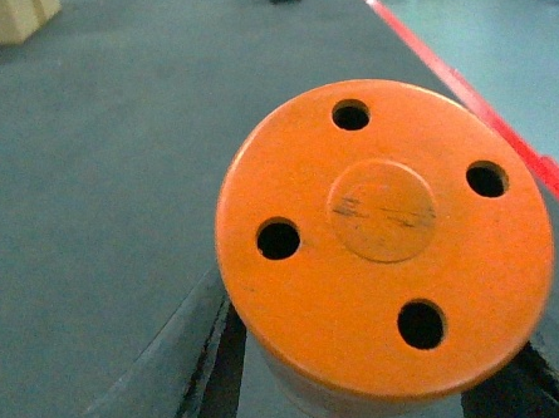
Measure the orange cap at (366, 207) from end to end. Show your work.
True span ≈ 4.3 cm
Opposite edges: (308, 91), (458, 391)
Span in the image = √((458 − 308)² + (391 − 91)²) = 335 px
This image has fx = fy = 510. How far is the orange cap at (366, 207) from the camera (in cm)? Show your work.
Depth = focal length × true span / span in the image = 510 × 4.3 / 335 = 6.5 cm
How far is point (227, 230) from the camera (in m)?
0.07
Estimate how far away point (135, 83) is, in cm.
84.8
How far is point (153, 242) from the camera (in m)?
0.49
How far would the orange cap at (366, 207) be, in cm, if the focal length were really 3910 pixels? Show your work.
Depth = focal length × true span / span in the image = 3910 × 4.3 / 335 = 50.2 cm
